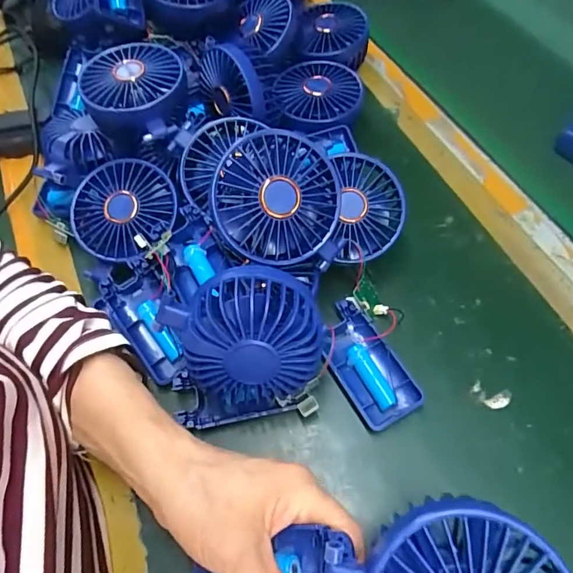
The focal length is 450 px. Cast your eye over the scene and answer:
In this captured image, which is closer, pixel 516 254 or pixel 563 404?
pixel 563 404

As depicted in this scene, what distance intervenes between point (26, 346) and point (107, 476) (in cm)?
10.2

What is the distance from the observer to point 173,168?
15.80 inches

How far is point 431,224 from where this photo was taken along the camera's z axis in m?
0.392

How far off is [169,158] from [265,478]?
28.7cm

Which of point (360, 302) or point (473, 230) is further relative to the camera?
point (473, 230)

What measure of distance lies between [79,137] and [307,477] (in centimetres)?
34.5

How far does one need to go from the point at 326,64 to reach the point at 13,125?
327 mm

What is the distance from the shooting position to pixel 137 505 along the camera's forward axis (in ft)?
0.969

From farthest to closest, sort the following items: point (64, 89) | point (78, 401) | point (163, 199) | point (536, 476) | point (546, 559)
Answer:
point (64, 89), point (163, 199), point (536, 476), point (78, 401), point (546, 559)

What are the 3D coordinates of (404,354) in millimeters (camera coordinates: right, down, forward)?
(88, 51, 335)

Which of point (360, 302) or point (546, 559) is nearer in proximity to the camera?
point (546, 559)

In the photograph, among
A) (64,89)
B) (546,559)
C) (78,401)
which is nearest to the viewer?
(546,559)

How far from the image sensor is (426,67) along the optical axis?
78.1cm

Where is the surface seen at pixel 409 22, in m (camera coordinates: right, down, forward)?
(0.187, -0.404, 0.688)

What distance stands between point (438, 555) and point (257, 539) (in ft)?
0.259

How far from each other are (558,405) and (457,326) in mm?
83

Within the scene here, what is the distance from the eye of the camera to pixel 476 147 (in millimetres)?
432

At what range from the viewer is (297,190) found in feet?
0.959

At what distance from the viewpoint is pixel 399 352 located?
33.7 centimetres

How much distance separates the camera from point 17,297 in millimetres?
290

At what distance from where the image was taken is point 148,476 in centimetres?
22.2

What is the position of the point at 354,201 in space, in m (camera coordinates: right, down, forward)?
(0.052, -0.065, 0.343)
